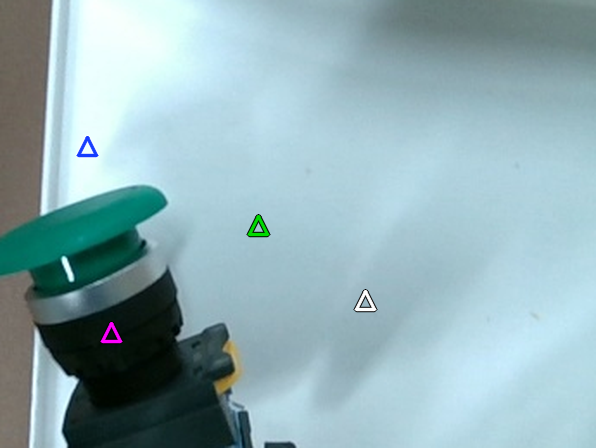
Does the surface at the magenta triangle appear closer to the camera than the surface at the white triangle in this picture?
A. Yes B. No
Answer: A
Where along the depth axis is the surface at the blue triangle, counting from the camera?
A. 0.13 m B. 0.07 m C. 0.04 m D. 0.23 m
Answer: D
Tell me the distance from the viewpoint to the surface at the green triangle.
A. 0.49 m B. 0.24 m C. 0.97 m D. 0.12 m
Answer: B
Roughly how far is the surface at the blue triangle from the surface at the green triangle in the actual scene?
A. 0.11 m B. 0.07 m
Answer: B
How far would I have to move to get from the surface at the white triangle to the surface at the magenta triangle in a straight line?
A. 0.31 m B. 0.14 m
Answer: B
